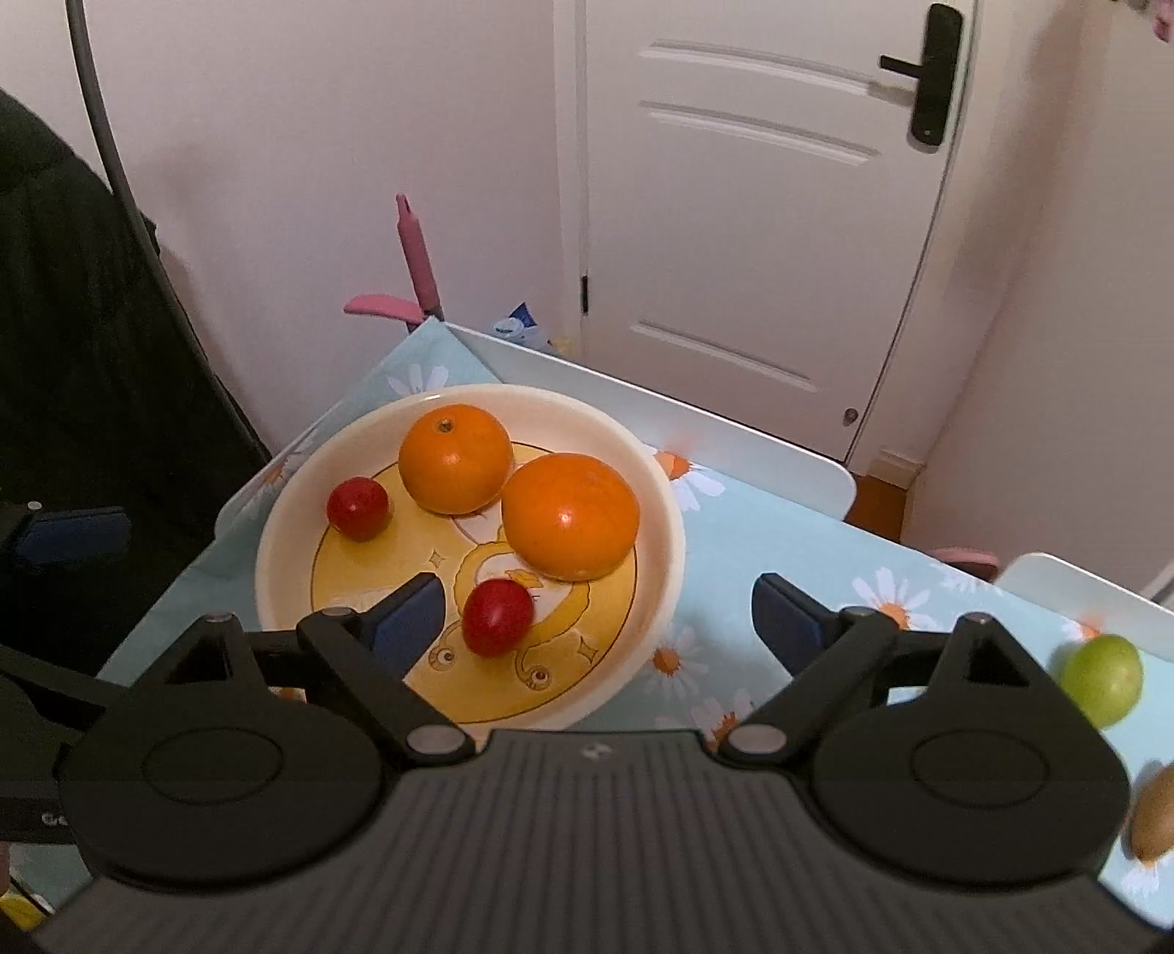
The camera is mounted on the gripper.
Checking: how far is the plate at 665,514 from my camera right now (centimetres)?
From the lens, the plate at 665,514 is about 24.5 cm away.
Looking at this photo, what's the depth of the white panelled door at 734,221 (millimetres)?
The white panelled door at 734,221 sits 1059 mm from the camera.
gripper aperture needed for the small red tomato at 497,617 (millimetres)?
Width-wise, the small red tomato at 497,617 comes in at 29 mm.
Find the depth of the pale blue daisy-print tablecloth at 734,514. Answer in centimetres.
The pale blue daisy-print tablecloth at 734,514 lies at roughly 28.4 cm from the camera.
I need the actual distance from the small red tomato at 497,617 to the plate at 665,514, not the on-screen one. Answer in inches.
distance from the small red tomato at 497,617 to the plate at 665,514 is roughly 3.4 in
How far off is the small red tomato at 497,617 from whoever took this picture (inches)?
Seen from the camera, the small red tomato at 497,617 lies at a depth of 8.3 in.
